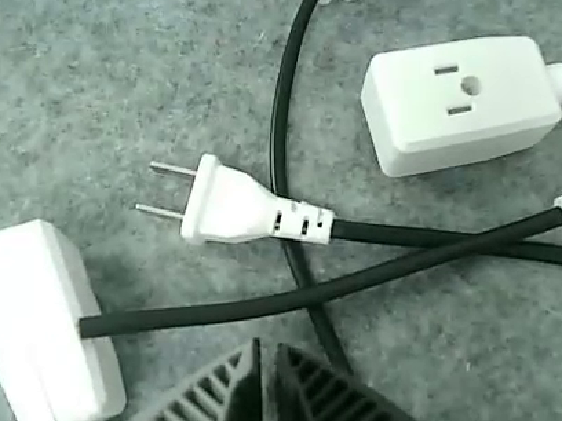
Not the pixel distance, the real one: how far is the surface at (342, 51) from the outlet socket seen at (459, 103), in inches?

1.9 in.

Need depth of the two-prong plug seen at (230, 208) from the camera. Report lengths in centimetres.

16.8 cm.

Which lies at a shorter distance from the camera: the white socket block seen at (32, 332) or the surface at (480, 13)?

The white socket block seen at (32, 332).

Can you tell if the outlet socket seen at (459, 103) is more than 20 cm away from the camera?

No.

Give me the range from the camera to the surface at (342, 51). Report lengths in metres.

0.196 m.

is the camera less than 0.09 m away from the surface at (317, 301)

No.

